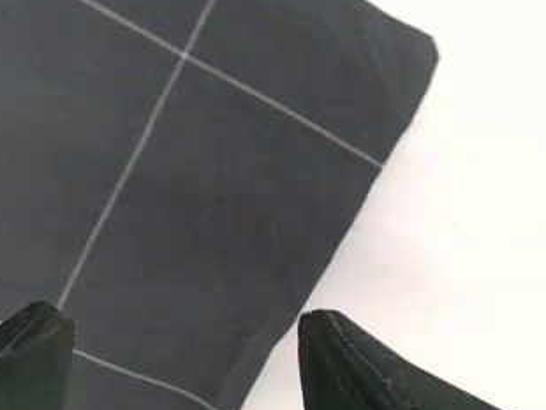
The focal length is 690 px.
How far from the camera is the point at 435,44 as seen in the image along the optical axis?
226 mm

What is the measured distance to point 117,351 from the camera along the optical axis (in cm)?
21.8

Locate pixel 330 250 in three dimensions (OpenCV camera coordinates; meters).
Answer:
(0.019, 0.015, 0.233)

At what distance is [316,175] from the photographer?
224 millimetres

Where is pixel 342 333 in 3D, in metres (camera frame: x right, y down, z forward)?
(0.012, 0.022, 0.119)

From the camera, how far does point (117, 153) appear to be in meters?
0.20

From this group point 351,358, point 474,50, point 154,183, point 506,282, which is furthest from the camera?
point 506,282

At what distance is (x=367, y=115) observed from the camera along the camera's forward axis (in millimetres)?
225

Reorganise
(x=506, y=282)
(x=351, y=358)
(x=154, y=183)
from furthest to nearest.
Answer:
(x=506, y=282)
(x=154, y=183)
(x=351, y=358)

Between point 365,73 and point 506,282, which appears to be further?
point 506,282

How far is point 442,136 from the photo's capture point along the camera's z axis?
9.27 inches

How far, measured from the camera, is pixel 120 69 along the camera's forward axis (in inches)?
7.71

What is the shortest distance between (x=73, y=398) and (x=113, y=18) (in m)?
0.12

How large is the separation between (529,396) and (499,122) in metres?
0.11

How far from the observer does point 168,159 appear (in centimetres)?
20.7

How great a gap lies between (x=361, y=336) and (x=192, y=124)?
0.350 feet

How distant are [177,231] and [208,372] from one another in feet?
0.17

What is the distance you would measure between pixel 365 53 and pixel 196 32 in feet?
0.18

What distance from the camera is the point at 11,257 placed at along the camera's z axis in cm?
19.9

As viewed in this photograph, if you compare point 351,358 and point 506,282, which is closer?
point 351,358

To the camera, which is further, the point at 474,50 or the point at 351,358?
the point at 474,50

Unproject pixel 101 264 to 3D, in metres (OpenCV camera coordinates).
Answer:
(-0.053, 0.018, 0.209)

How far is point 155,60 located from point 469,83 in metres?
0.10
